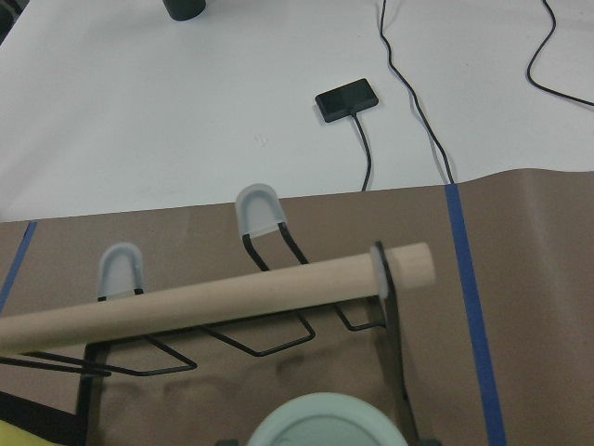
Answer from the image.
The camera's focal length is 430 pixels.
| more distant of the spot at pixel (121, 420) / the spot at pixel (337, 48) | the spot at pixel (337, 48) |
